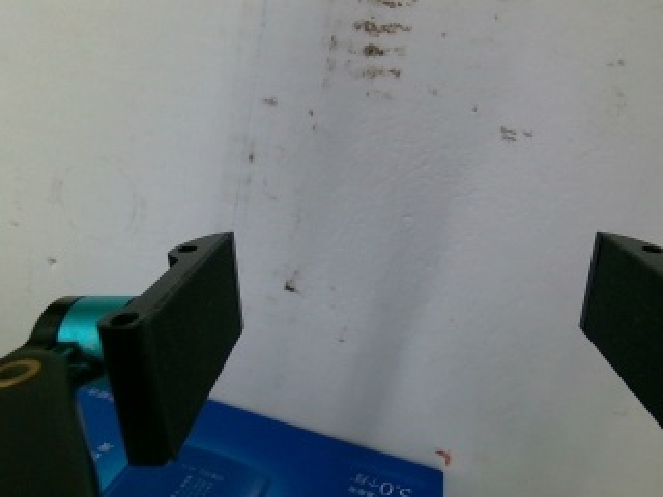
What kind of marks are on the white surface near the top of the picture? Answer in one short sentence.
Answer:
There is a row of short, dark brown smudges.
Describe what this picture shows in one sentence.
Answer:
The open black jaws of a gripper are seen over a scuffed white surface, with a flat blue printed item partly in view at the bottom left.
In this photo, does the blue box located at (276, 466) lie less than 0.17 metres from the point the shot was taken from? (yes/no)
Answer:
no
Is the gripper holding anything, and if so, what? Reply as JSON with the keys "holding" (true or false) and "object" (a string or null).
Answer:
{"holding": false, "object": null}
